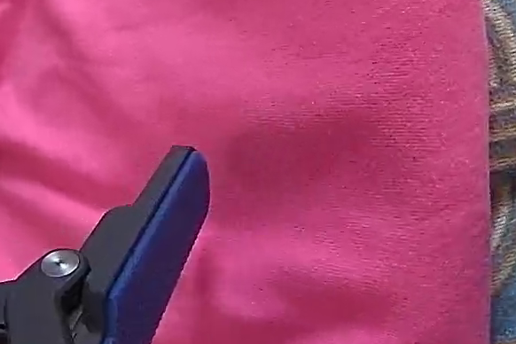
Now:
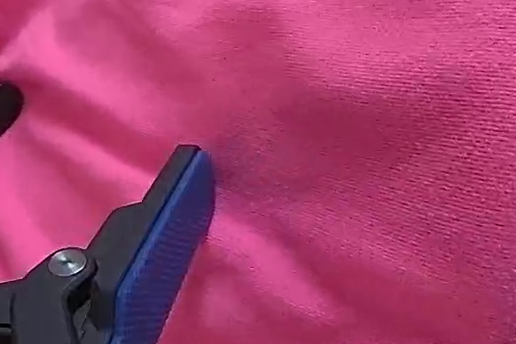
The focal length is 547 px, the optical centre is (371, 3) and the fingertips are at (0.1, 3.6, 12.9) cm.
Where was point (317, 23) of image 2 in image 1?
[235, 69]
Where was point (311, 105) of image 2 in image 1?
[237, 141]
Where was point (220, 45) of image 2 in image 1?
[158, 97]
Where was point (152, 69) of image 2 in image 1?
[103, 124]
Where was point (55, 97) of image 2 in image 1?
[22, 158]
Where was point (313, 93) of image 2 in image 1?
[237, 130]
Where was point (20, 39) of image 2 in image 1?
out of view
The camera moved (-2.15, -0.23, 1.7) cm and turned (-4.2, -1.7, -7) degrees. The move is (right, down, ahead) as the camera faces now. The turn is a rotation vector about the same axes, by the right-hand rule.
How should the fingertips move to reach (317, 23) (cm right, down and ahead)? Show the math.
Match in image 1: (235, 69)
Lens distortion: too large to triangulate
Depth ≈ 11.5 cm
Right of the camera = (x − centre x) × depth ÷ focal length = (317 − 371) × 11.5 ÷ 547 = -1.1 cm
Down from the camera = (y − centre y) × depth ÷ focal length = (23 − 3) × 11.5 ÷ 547 = 0.4 cm
From the fingertips = (right, down, depth) − fingertips = (-1.1, 0.4, 11.5) − (0.1, 3.6, 12.9) = (-1.2, -3.2, -1.4) cm
Between the fingers? no
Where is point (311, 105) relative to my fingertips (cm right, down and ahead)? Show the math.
Match in image 1: (237, 141)
Lens distortion: too large to triangulate
Depth ≈ 10.9 cm
Right of the camera = (x − centre x) × depth ÷ focal length = (311 − 371) × 10.9 ÷ 547 = -1.2 cm
Down from the camera = (y − centre y) × depth ÷ focal length = (105 − 3) × 10.9 ÷ 547 = 2.0 cm
From the fingertips = (right, down, depth) − fingertips = (-1.2, 2.0, 10.9) − (0.1, 3.6, 12.9) = (-1.3, -1.6, -2.0) cm
Between the fingers? no
